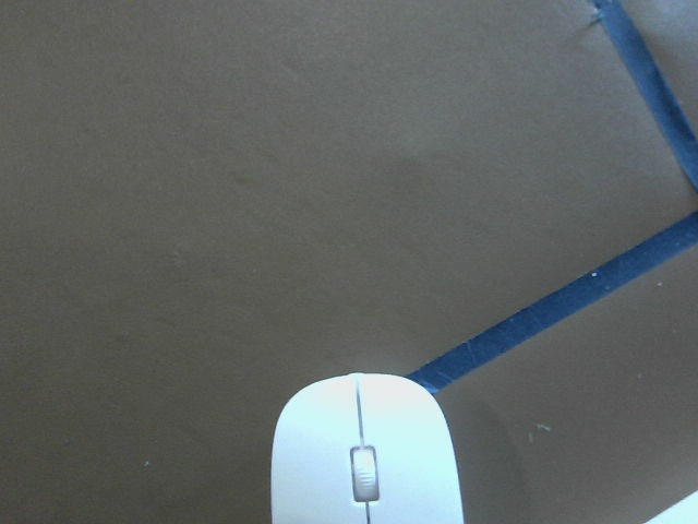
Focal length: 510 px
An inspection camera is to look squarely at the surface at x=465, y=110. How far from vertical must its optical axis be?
0°.

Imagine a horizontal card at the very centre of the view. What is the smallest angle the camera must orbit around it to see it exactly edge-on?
87°.

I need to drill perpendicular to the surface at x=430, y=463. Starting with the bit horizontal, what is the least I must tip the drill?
75°.

